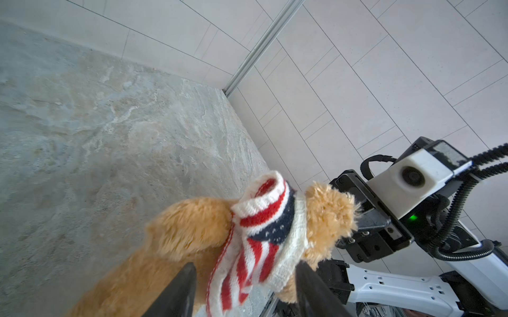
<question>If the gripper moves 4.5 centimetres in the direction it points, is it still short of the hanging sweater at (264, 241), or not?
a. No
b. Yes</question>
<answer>a. No</answer>
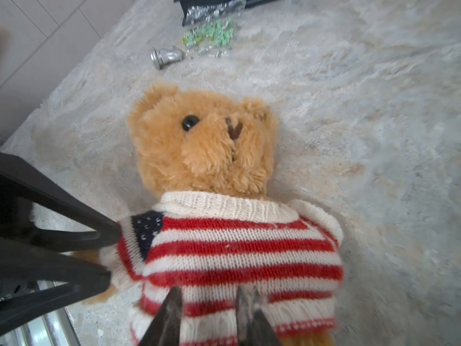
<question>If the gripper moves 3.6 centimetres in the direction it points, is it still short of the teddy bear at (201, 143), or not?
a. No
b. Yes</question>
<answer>b. Yes</answer>
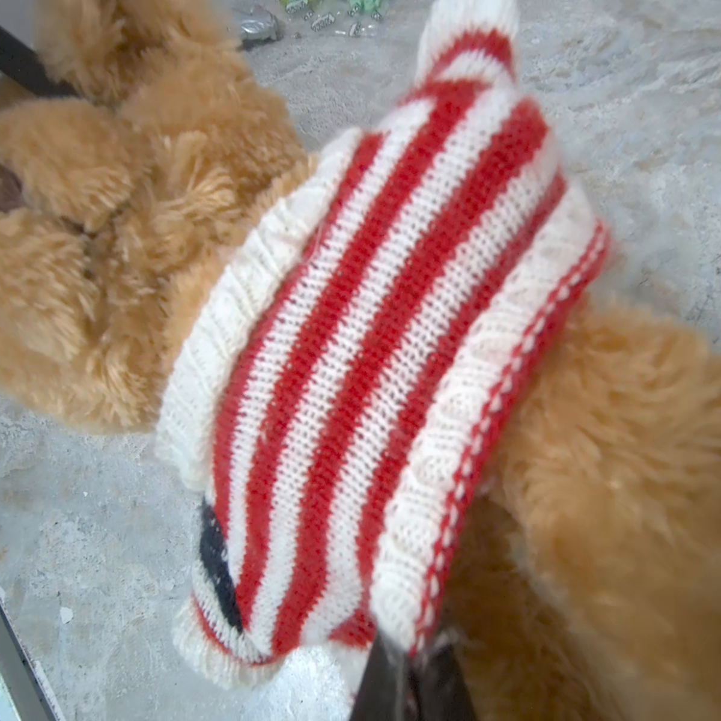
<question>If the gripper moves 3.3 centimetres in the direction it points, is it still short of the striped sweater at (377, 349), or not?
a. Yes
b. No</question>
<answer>b. No</answer>
